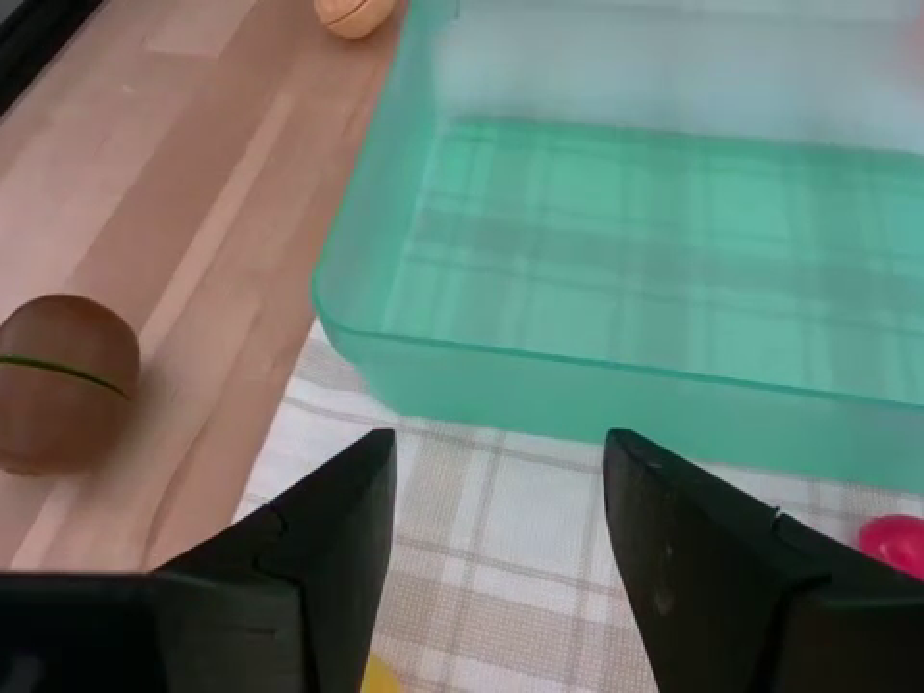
if the hand moves 1.6 inches straight ahead, does it still fall short of the red berry
yep
The cloth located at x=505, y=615 — how much sideways and how much up or down to line up?
0.5 inches to the right and 3.6 inches down to line up with the cloth.
If the end effector should aim straight at the red berry, what in-plane move is needed?
5.4 inches to the right and 2.6 inches down to line up with the red berry.
